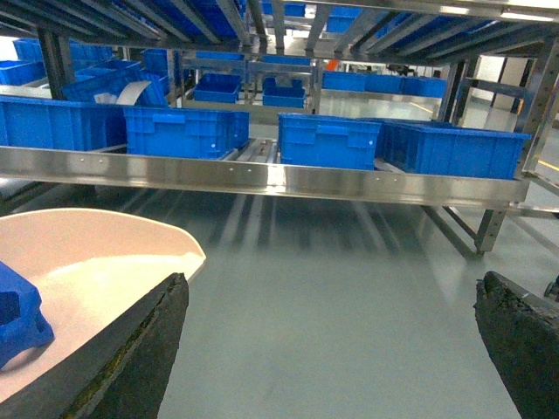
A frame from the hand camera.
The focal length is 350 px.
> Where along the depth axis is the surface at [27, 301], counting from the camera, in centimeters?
I'd say 23.4 cm.
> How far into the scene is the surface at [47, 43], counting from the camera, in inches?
Estimated at 63.9 in.
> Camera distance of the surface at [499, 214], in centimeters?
Roughly 131.7 cm from the viewpoint.
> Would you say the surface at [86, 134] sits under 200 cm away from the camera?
Yes
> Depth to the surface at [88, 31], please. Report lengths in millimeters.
1727 mm from the camera.
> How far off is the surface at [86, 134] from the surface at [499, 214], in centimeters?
I get 147.6 cm.
